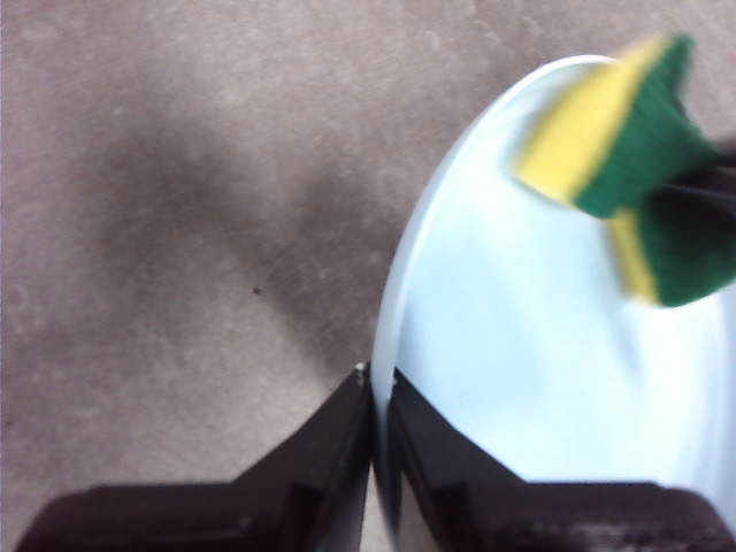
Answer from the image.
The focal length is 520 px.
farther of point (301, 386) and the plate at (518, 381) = point (301, 386)
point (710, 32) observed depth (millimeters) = 388
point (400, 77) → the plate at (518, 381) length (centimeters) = 21.7
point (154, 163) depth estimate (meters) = 0.267
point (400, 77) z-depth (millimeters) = 315
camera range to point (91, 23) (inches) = 10.9
